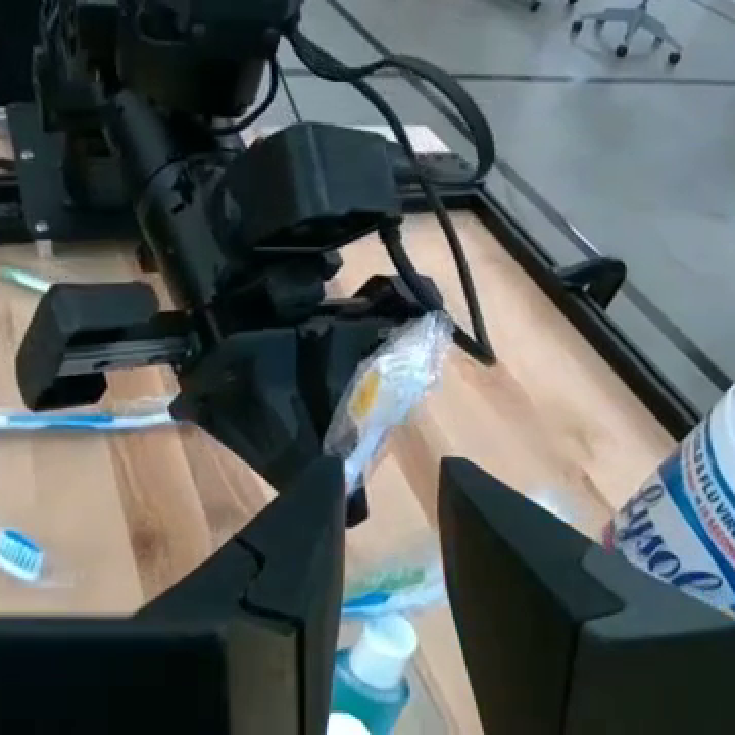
In standard image coordinates, is the x value of the blue-white toothbrush at x=9, y=421 less than half the image width?
Yes
If the image centre were the origin and the x-axis pointed left, would the slim blue-and-white toothbrush at x=9, y=550's x value be negative or positive?
Positive
To drop the slim blue-and-white toothbrush at x=9, y=550 out of the shot soonest, which way should the camera pan, right or left?
Right
